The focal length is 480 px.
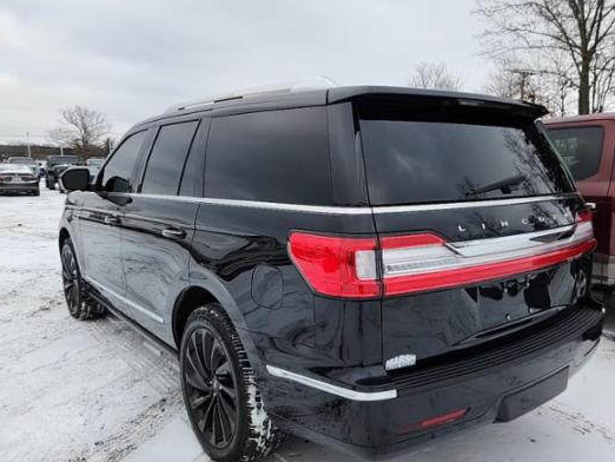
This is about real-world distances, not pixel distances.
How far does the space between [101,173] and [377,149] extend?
10.4 feet

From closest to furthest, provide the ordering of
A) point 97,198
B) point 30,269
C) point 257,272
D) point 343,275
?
point 343,275 < point 257,272 < point 97,198 < point 30,269

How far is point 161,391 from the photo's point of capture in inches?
134

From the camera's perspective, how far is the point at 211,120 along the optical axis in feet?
9.11

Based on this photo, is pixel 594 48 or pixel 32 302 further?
pixel 594 48

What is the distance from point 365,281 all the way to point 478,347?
648 millimetres

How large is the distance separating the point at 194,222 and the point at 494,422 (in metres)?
1.74

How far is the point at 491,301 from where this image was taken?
197cm

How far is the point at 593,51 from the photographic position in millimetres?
16723

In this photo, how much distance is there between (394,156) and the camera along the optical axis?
193cm

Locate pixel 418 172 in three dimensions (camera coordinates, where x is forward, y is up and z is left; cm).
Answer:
(195, 24, -45)

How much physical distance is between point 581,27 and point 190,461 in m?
19.8

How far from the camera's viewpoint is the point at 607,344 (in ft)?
12.9

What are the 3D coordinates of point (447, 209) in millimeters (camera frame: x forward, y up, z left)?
(1879, 86, -553)

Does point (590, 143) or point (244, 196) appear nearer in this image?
point (244, 196)

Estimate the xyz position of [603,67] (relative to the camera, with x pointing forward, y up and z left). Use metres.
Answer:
(17.06, 5.95, -10.80)

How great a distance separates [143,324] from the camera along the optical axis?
3414mm

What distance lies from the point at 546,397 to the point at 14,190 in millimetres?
25009

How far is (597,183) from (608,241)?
506mm

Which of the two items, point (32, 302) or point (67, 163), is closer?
point (32, 302)

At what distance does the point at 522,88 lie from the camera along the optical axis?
67.1 feet

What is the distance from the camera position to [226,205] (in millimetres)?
2399

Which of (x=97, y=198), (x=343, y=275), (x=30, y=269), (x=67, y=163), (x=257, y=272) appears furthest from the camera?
(x=67, y=163)
